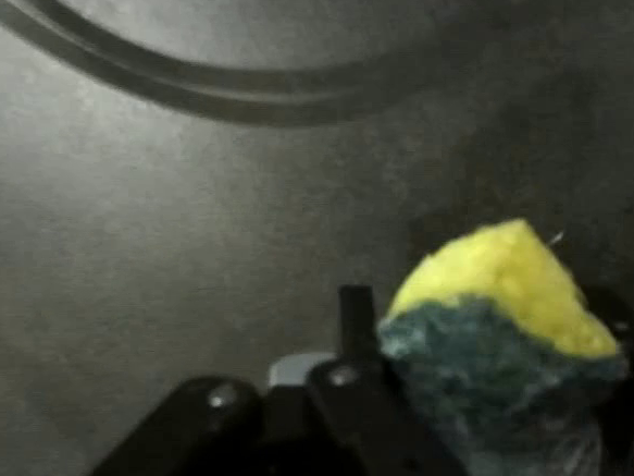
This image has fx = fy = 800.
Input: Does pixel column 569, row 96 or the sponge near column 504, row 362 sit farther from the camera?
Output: pixel column 569, row 96
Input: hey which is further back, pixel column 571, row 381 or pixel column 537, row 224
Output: pixel column 537, row 224
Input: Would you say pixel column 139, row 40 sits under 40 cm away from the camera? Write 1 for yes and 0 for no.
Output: 1
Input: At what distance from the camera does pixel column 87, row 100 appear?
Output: approx. 19 cm
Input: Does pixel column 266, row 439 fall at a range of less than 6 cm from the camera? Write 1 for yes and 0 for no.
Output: 0
